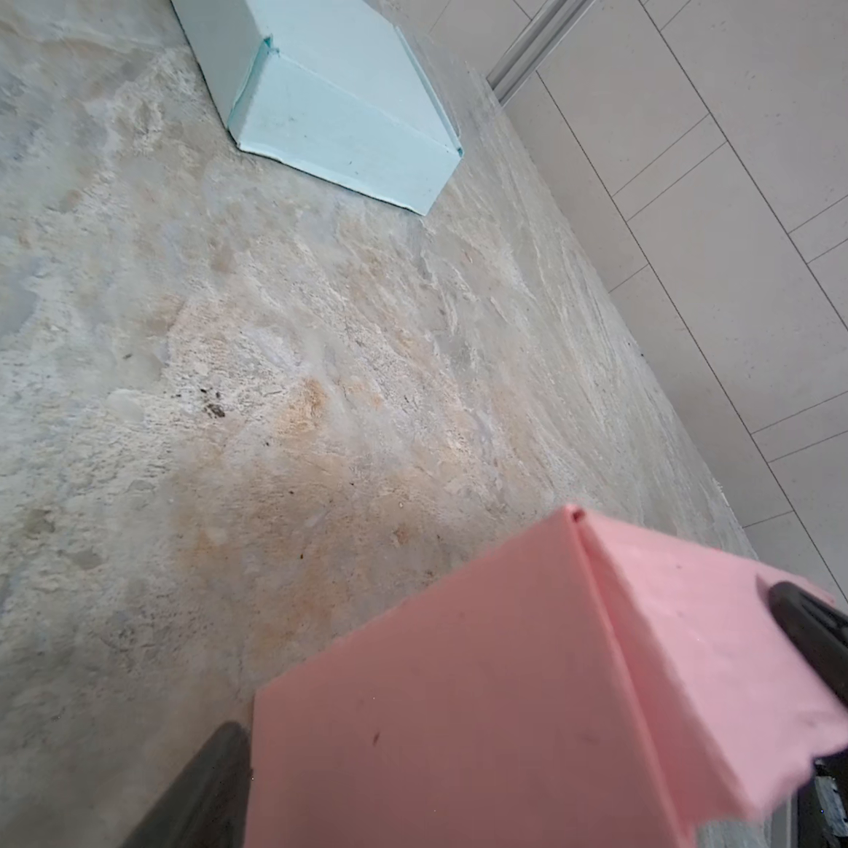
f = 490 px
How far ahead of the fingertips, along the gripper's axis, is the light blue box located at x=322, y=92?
about 0.216 meters
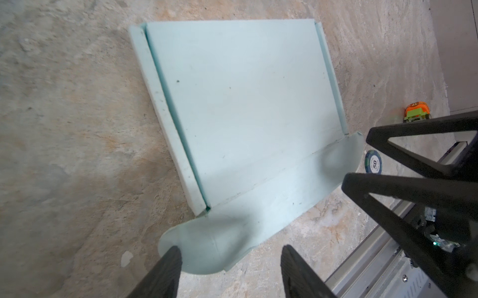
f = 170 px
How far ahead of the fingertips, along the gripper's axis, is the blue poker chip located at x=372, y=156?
about 0.158 meters
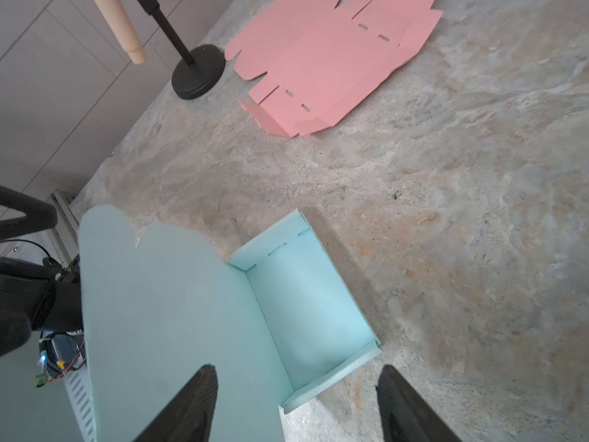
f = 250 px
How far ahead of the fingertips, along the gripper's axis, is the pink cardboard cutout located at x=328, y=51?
about 0.407 meters
